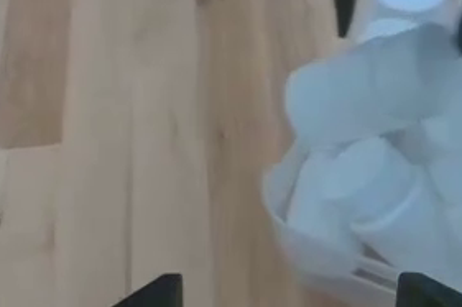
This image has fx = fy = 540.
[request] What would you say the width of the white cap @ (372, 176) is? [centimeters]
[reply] about 3.3 cm
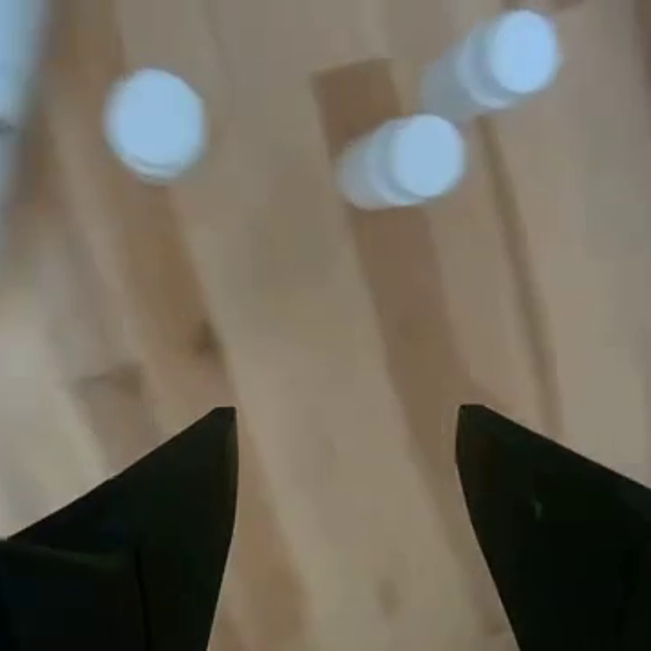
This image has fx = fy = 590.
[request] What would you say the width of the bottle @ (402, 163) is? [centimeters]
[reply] about 3.8 cm
